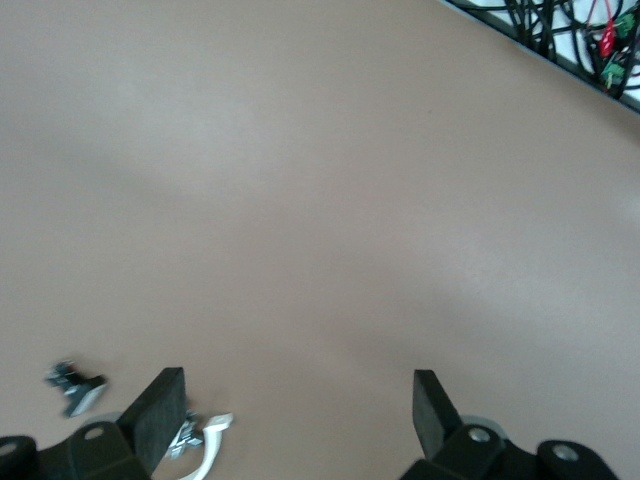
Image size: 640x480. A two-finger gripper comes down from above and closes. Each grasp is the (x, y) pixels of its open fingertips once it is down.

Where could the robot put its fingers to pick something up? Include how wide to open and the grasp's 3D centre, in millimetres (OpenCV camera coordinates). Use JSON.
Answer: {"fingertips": [[45, 372], [99, 403]], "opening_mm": 77, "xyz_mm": [-320, 183, 490]}

